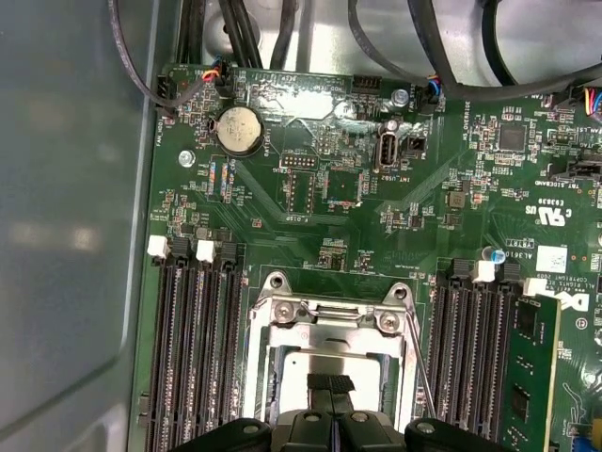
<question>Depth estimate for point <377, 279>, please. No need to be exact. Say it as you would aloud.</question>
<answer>seventeen centimetres</answer>
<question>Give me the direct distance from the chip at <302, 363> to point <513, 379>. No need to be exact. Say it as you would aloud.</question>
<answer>nine centimetres</answer>
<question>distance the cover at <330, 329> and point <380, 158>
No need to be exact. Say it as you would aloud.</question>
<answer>eight centimetres</answer>
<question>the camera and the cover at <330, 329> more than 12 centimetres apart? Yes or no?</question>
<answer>yes</answer>
